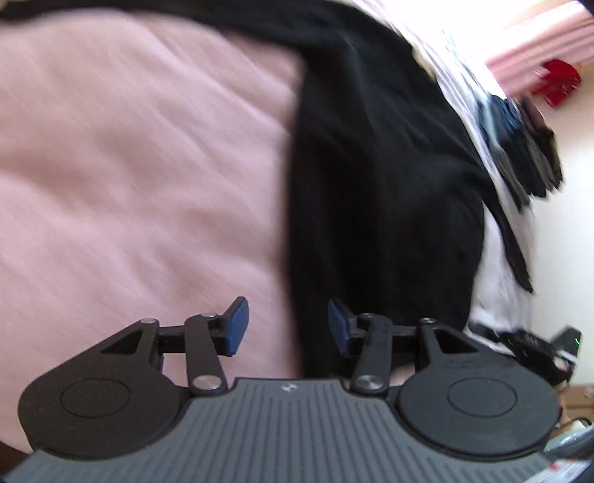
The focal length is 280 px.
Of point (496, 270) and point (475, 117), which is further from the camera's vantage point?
point (475, 117)

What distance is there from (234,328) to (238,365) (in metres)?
0.087

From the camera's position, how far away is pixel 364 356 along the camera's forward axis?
72 millimetres

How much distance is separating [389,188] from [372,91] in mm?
148

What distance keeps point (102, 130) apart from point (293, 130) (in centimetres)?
16.2

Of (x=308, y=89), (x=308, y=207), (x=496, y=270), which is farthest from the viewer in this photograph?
(x=496, y=270)

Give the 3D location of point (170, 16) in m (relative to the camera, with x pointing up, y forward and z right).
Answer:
(0.231, 0.198, -0.124)

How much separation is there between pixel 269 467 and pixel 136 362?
47 millimetres

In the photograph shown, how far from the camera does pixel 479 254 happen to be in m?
0.382

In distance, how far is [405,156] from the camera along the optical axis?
0.978 feet

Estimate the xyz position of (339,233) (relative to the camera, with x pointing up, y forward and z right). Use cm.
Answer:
(0.4, 23.0, 4.2)

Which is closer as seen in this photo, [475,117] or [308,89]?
[308,89]

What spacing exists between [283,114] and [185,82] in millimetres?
95

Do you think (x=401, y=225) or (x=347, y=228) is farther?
(x=401, y=225)

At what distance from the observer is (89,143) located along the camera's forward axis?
143mm

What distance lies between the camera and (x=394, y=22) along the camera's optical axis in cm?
47.8

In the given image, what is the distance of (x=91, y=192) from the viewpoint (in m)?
0.143

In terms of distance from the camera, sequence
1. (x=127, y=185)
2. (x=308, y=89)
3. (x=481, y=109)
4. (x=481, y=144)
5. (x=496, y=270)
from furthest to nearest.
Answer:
1. (x=481, y=109)
2. (x=481, y=144)
3. (x=496, y=270)
4. (x=308, y=89)
5. (x=127, y=185)

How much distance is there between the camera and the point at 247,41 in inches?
9.92

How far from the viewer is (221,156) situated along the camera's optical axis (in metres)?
0.202

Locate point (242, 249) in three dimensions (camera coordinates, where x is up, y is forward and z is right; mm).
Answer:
(-8, 194, -34)

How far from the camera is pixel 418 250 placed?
11.19 inches

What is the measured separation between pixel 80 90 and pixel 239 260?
0.590 feet
